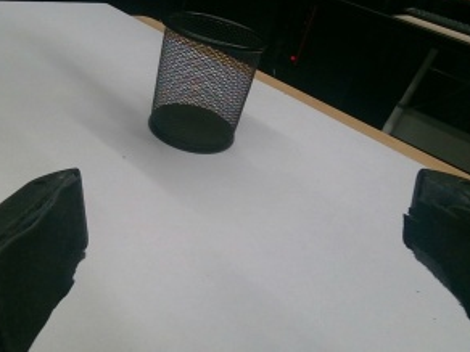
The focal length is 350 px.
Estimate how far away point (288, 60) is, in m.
1.87
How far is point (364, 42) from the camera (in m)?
1.60
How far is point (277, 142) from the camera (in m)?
0.36
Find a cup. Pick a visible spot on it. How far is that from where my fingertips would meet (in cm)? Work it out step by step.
Where the fingertips would meet: pixel (244, 179), depth ≈ 11.2 cm
Cup: pixel (203, 84), depth ≈ 27.3 cm
Forward = object depth − fingertip depth = 27.3 − 11.2 = 16.1 cm
Right of the fingertips ≈ -1.9 cm
Down from the fingertips ≈ -6.5 cm
Straight-line distance = √(forward² + right² + down²) = √(16.1² + (-1.9)² + (-6.5)²) = 17.5 cm
